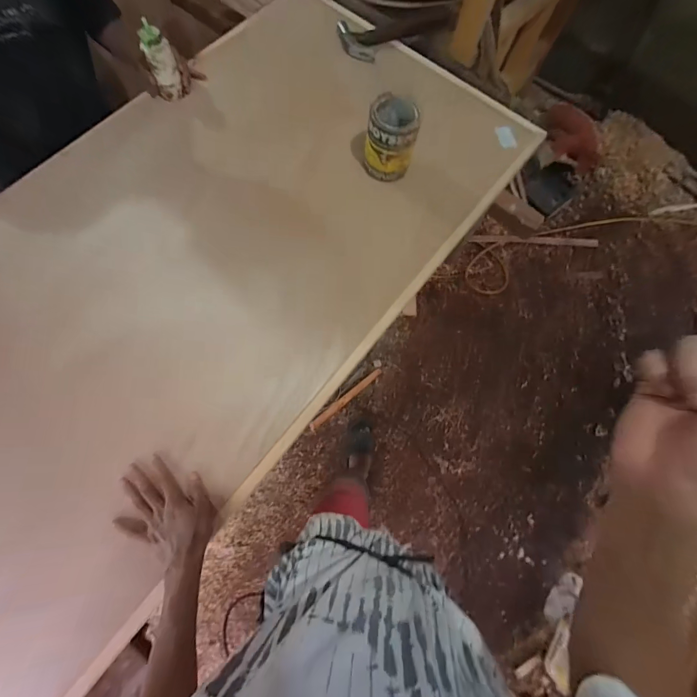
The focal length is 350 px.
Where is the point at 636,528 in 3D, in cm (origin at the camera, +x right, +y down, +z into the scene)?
(21.0, 13.1, 25.7)

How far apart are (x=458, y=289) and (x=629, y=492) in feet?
5.028

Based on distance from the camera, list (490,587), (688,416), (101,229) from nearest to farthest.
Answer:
(688,416) < (101,229) < (490,587)

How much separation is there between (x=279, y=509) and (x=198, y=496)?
886 mm

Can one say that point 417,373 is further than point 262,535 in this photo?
Yes

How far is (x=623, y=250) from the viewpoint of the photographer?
1.749 meters

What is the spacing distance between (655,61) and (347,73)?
1774 millimetres

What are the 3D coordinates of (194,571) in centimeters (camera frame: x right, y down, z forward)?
(-22.4, 32.3, 51.1)

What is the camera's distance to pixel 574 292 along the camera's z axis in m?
1.704

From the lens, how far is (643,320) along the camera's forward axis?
68.79 inches

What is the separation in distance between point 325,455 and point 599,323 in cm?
139.5

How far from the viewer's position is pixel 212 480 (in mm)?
610

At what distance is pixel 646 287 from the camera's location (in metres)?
1.694

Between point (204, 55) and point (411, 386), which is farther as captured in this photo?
point (411, 386)

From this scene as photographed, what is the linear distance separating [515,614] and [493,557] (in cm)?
20.1

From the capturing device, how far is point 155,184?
77.6 cm

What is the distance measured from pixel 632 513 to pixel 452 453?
4.171ft

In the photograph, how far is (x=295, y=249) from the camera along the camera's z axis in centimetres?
71.2

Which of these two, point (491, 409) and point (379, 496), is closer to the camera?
point (379, 496)

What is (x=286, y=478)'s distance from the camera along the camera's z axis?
139.6 centimetres

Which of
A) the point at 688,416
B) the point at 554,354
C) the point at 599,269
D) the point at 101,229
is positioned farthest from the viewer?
the point at 599,269

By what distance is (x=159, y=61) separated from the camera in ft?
2.414

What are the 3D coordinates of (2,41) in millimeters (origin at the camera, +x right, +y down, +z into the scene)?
(-651, -577, 663)
